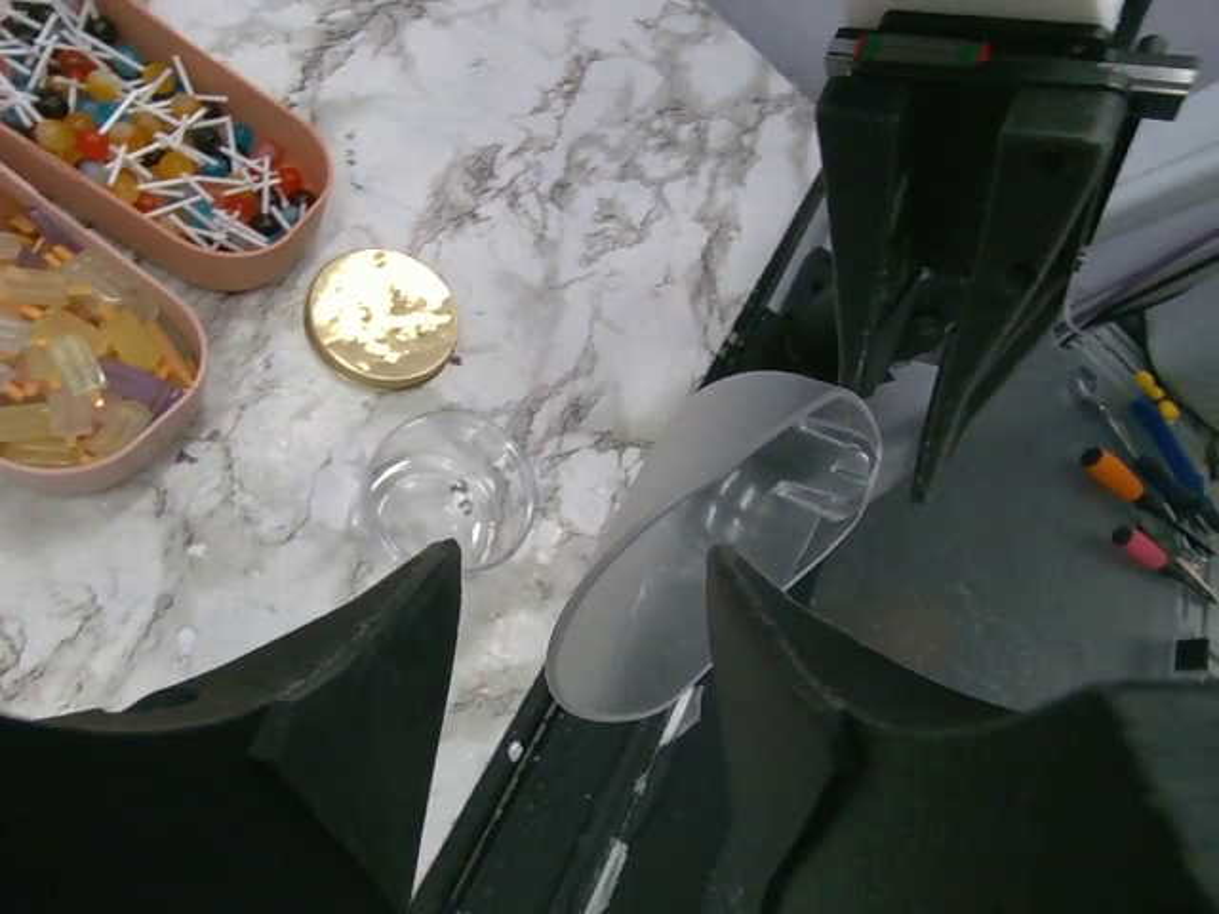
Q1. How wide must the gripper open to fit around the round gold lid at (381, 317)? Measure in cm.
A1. approx. 8.2cm

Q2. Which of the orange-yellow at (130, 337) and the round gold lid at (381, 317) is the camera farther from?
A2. the round gold lid

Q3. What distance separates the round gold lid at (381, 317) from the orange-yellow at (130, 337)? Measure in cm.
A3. approx. 12.4cm

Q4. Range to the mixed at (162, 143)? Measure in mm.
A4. approx. 376mm

